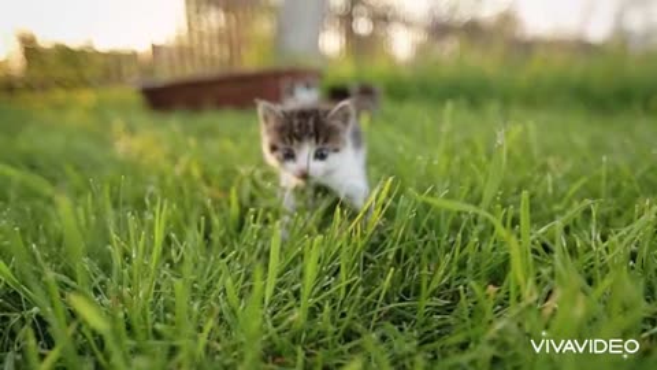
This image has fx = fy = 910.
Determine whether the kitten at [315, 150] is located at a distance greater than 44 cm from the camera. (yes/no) Yes
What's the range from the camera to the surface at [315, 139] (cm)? 70.6 cm
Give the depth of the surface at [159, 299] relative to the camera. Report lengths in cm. 47.0 cm
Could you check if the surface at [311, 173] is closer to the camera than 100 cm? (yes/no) Yes
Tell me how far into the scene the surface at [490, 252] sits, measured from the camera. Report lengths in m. 0.488 m
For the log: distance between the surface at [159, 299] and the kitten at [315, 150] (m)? 0.255 m
